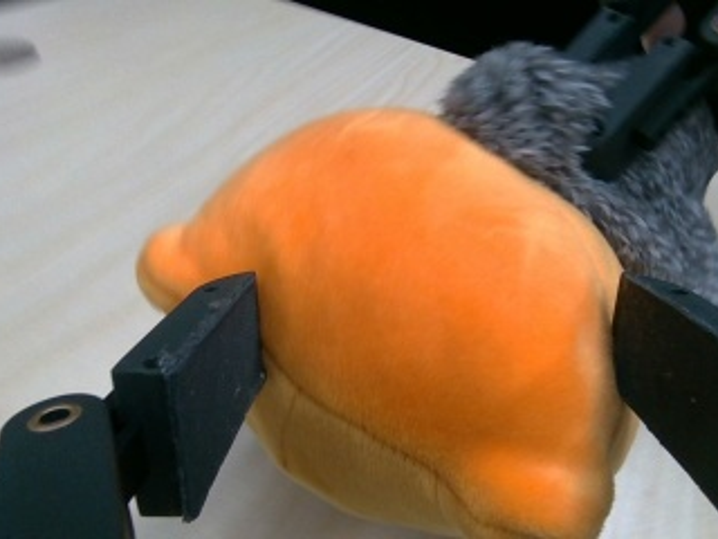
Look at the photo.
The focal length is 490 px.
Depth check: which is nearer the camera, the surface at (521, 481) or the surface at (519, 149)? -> surface at (521, 481)
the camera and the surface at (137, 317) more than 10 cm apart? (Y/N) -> Y
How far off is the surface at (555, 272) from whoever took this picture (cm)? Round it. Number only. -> 8
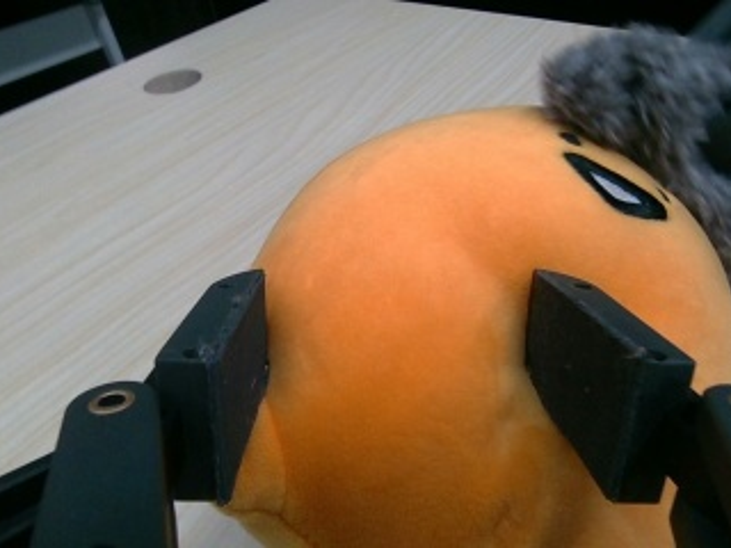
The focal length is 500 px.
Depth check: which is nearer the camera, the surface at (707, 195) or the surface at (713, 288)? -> surface at (713, 288)
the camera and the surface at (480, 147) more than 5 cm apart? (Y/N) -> Y
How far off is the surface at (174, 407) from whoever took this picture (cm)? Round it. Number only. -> 7
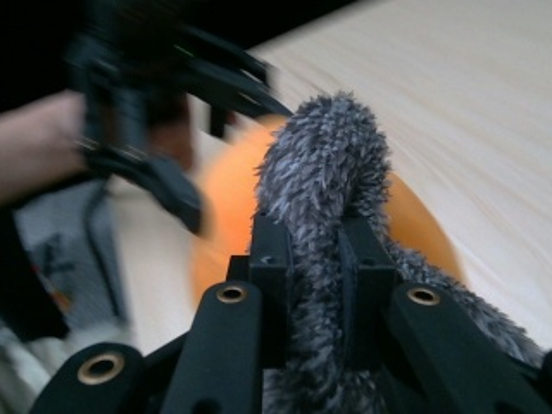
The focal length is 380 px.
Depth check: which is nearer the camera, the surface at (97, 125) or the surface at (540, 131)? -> surface at (97, 125)
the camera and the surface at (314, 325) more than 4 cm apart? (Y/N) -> Y
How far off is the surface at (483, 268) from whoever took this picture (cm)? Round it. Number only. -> 24
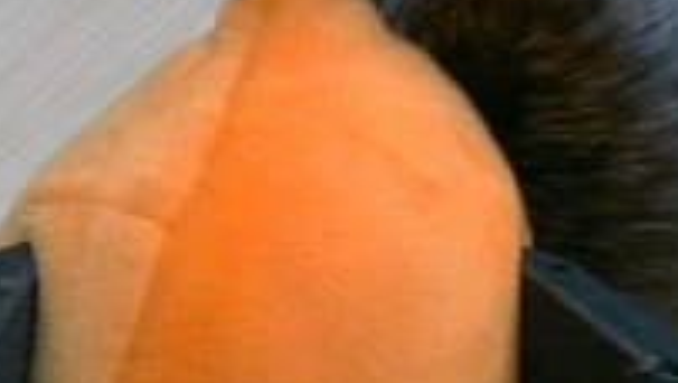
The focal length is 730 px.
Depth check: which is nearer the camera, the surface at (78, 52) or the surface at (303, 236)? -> surface at (303, 236)
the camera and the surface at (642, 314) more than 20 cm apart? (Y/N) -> N
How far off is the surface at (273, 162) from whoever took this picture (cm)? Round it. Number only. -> 9
